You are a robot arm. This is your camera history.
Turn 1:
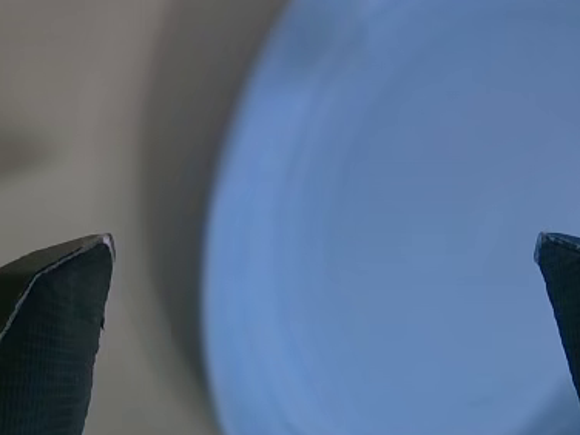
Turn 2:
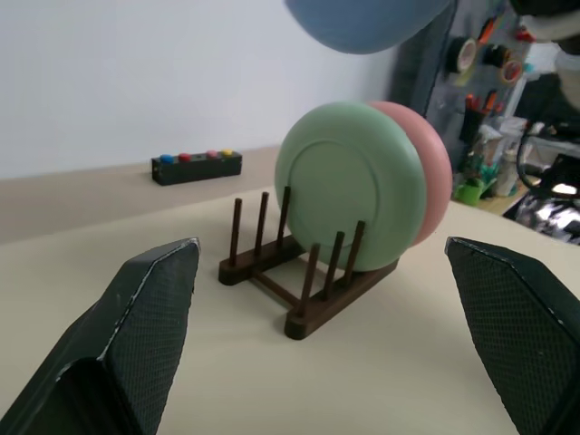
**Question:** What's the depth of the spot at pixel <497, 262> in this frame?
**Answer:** 0.078 m

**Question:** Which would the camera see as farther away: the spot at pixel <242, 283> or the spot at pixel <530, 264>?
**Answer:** the spot at pixel <242, 283>

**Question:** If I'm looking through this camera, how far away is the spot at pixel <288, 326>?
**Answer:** 0.333 m

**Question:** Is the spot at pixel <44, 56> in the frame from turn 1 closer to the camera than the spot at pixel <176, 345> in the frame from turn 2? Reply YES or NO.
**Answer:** NO

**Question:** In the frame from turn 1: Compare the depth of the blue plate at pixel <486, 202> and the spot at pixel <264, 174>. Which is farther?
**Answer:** the blue plate at pixel <486, 202>

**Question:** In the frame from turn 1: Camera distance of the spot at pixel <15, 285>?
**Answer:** 0.073 m

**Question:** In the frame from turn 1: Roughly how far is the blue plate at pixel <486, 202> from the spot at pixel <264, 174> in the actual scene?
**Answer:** 0.069 m

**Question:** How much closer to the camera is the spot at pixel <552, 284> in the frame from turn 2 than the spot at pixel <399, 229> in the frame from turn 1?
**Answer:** 0.089 m

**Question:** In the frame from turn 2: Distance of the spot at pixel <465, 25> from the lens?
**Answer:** 1.071 m

